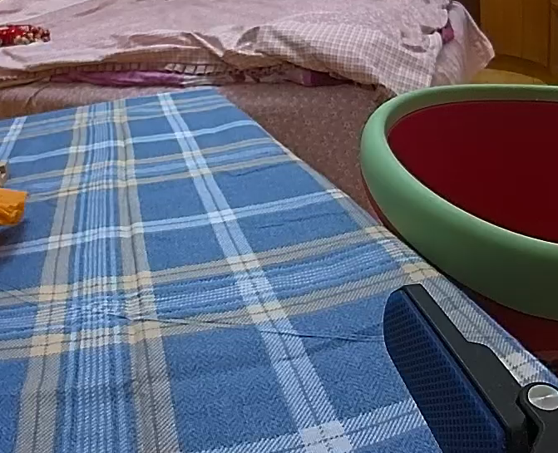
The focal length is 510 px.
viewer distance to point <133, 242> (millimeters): 249
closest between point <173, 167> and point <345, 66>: point <173, 167>
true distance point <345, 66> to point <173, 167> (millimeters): 565
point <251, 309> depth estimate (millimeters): 200
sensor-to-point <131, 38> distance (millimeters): 1094
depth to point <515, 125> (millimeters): 375
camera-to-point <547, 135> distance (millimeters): 370
